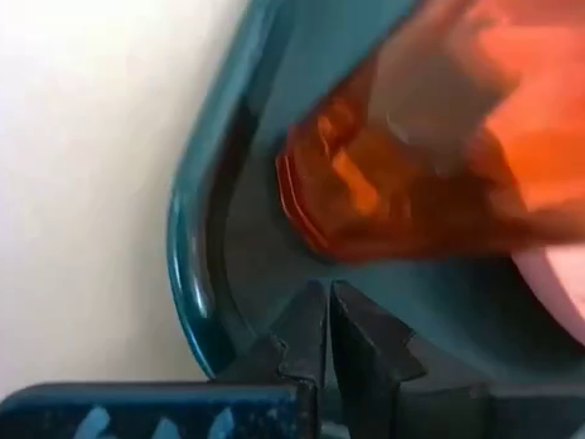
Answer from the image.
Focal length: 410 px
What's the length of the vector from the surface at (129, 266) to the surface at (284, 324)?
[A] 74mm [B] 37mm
[A]
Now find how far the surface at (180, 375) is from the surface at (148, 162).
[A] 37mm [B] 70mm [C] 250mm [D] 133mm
[B]
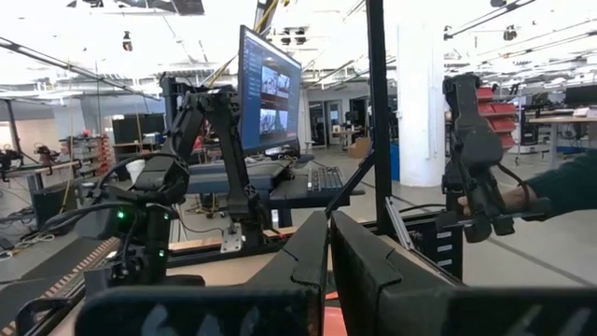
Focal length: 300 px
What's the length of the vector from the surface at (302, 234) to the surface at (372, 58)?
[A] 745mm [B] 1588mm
[A]
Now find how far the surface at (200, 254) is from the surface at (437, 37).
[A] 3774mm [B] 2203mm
[A]
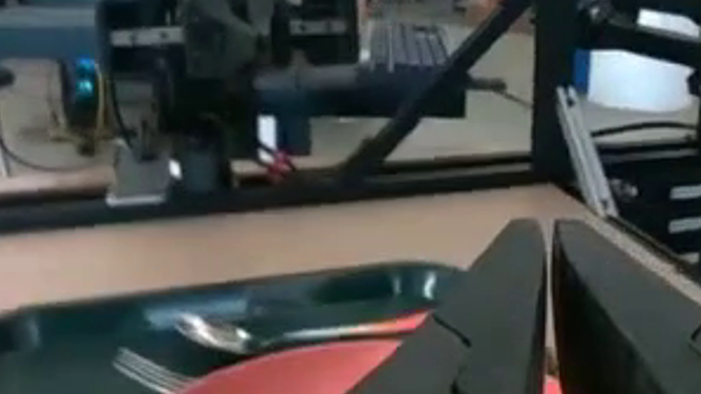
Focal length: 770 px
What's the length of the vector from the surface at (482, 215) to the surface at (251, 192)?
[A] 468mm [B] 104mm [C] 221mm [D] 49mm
[C]
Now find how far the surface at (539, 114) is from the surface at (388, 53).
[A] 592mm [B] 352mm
[B]
